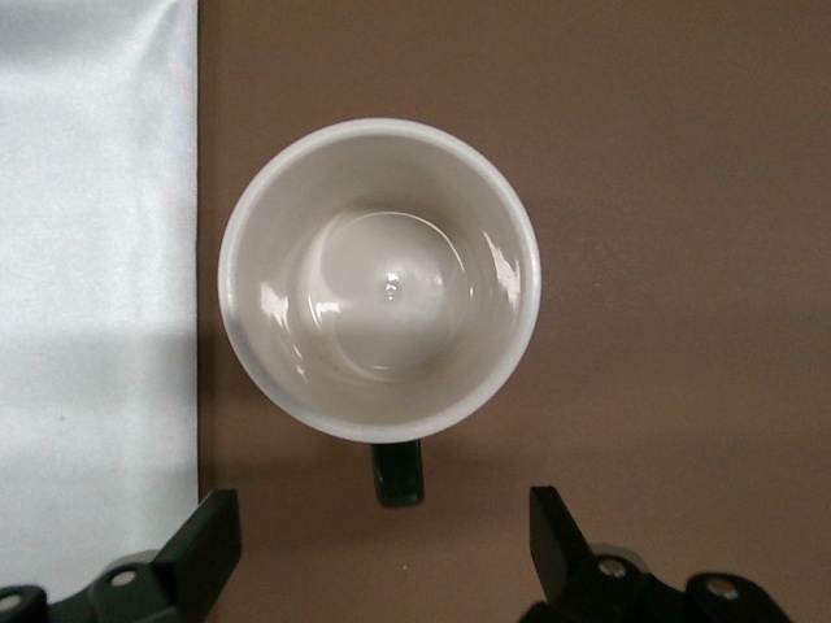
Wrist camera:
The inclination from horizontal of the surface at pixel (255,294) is 90°.
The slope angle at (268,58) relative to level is 0°.
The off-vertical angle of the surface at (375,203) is 16°.
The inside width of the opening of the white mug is 4 inches.
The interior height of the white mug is 3 inches.
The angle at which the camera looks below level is 89°.
